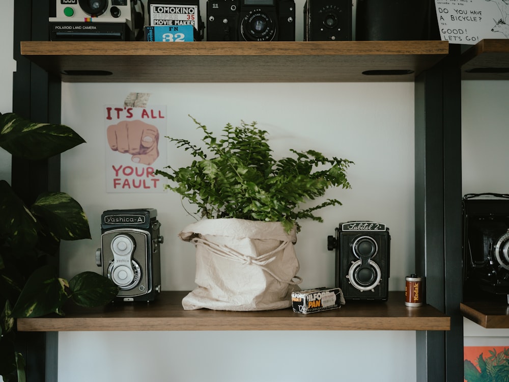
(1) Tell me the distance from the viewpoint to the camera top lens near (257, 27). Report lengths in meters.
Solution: about 1.110m
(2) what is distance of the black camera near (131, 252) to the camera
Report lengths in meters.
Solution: about 1.108m
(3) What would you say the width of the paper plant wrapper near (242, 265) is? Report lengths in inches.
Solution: about 6.1in
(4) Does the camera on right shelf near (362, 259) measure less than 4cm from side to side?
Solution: no
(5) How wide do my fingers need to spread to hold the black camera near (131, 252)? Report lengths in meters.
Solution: about 0.102m
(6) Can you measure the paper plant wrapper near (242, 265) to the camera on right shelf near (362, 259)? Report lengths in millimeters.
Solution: about 196mm
